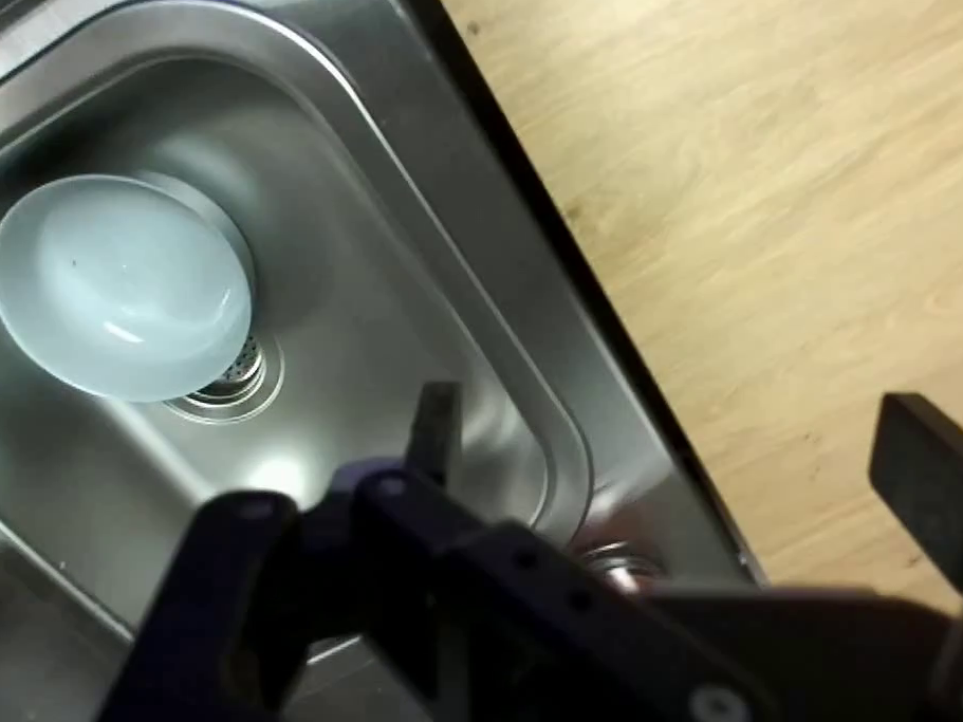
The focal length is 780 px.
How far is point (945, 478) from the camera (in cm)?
13.2
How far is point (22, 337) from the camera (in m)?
0.597
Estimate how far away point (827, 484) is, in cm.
57.0
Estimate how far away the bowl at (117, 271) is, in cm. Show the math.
Physical size ≈ 16.9 cm
Opposite edges: (120, 177), (120, 399)
Size in the image = 399 - 177 = 222 px
Distance = focal length × physical size / size in the image = 780 × 16.9 / 222 = 59.4 cm
